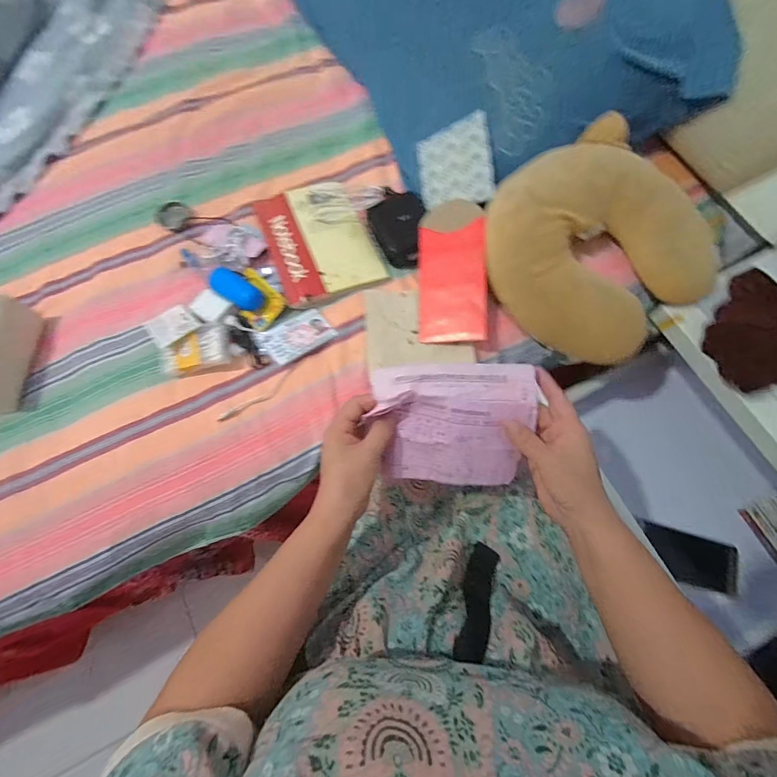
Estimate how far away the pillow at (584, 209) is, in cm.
50.3
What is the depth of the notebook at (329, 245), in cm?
54.9
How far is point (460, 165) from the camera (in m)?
0.529
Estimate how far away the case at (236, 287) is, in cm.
50.2
